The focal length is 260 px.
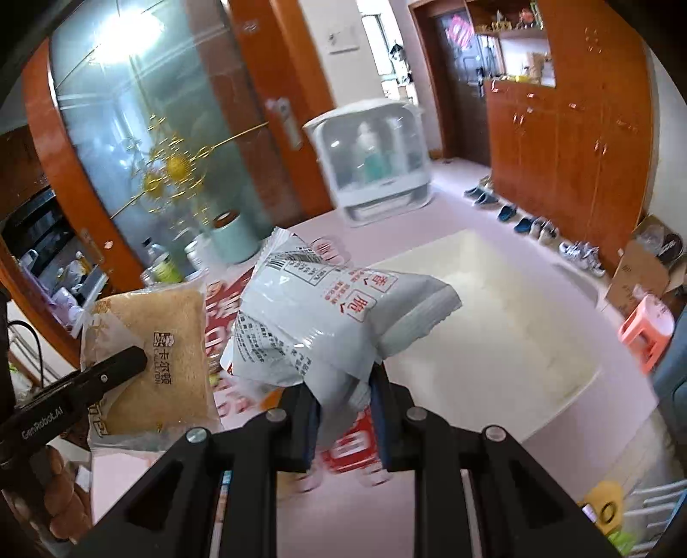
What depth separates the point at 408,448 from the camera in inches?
2.63

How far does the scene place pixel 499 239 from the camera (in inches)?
19.13

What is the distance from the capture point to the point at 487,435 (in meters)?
0.063

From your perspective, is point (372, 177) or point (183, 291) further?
point (372, 177)

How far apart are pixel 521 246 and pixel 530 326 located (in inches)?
9.23

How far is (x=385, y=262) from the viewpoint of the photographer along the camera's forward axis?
397 millimetres

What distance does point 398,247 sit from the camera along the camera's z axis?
55.8cm

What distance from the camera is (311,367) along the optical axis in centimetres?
9.0

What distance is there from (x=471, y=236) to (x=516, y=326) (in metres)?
0.164

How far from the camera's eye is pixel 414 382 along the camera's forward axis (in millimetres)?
334

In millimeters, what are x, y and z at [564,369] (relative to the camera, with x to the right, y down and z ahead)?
(289, 97, 244)

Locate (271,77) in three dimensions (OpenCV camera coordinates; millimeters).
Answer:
(-190, -573, 490)

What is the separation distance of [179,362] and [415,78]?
347.3 cm

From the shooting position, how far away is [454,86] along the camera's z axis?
6.838 ft

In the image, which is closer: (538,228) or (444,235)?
(444,235)

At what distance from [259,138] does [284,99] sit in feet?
0.440

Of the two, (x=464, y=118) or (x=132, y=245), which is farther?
(x=464, y=118)

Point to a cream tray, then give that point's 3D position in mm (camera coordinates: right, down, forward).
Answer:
(494,309), at (241, 23, 372)
